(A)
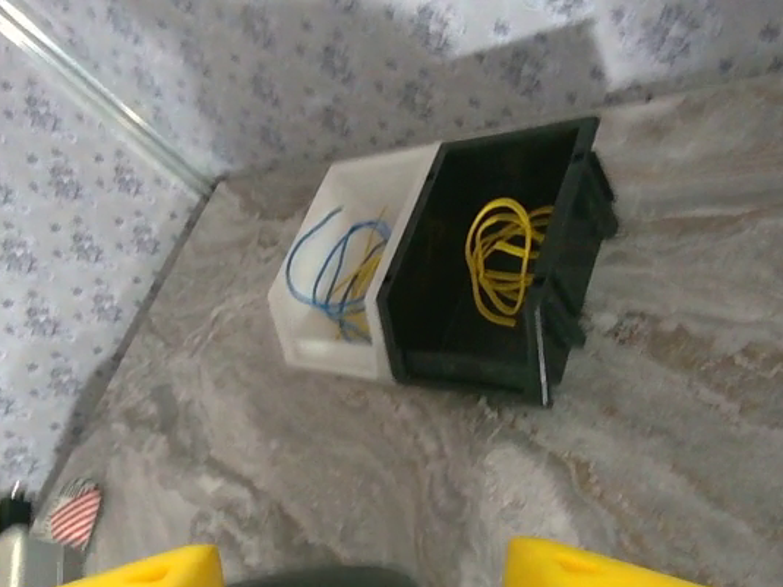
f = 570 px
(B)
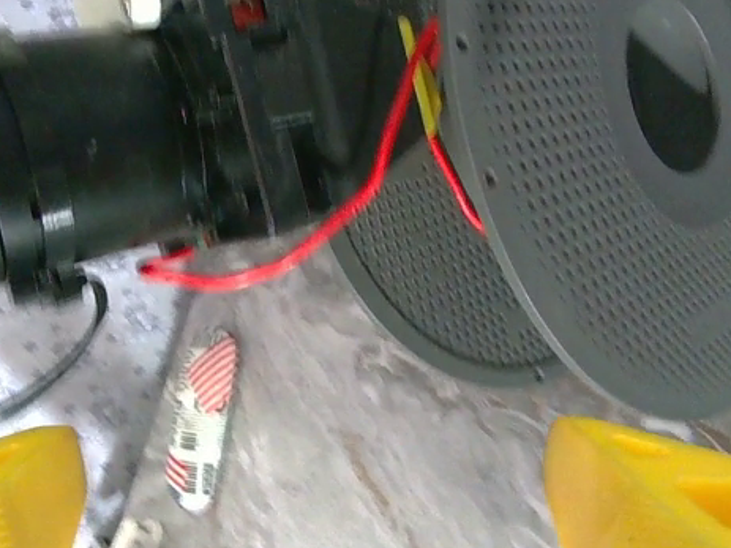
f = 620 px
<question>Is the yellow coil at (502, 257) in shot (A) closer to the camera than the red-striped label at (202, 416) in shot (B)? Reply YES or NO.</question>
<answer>YES</answer>
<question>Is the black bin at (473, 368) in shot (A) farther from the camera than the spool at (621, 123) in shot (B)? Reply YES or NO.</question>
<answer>YES</answer>
